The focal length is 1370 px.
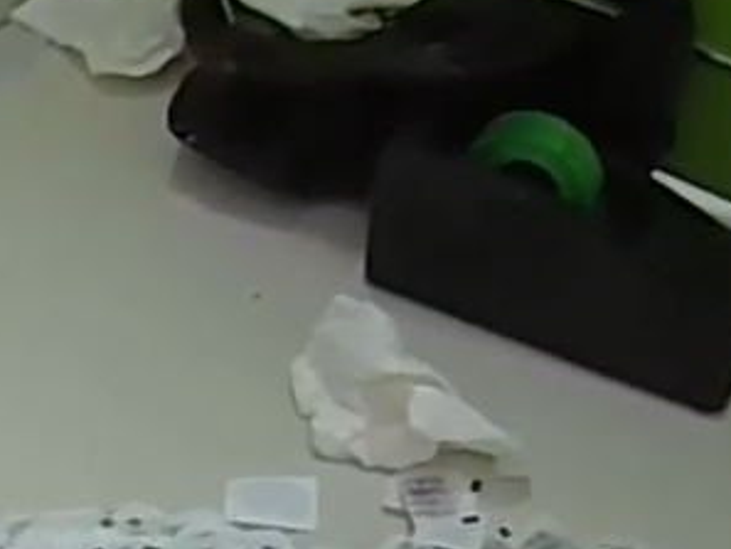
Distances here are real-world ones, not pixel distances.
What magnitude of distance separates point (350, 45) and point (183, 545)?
205 millimetres

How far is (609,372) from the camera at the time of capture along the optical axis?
52.6cm

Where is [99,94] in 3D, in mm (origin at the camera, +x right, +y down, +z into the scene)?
(-119, -80, 623)

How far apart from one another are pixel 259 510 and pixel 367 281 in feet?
0.378

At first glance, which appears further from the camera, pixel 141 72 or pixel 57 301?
pixel 141 72

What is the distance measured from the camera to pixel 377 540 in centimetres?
45.2

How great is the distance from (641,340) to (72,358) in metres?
0.217

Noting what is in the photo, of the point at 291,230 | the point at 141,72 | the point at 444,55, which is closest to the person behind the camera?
the point at 444,55

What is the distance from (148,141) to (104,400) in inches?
5.54

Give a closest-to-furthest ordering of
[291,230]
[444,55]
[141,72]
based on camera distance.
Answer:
[444,55]
[291,230]
[141,72]

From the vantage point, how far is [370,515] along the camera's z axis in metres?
0.466

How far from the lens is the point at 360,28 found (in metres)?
0.527

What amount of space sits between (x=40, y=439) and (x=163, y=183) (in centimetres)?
14.0

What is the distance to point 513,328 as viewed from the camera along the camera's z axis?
1.751ft

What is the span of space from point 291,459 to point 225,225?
0.126m

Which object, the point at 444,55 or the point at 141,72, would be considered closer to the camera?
the point at 444,55

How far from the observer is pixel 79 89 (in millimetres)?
627

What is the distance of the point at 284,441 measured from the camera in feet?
1.610

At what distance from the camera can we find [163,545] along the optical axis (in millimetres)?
432

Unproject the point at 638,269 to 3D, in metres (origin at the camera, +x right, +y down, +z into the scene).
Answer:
(0.103, -0.002, 0.517)

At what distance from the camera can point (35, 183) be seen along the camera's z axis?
0.591 m

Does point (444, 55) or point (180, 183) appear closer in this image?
point (444, 55)

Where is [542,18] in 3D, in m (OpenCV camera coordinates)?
(0.065, -0.093, 0.509)
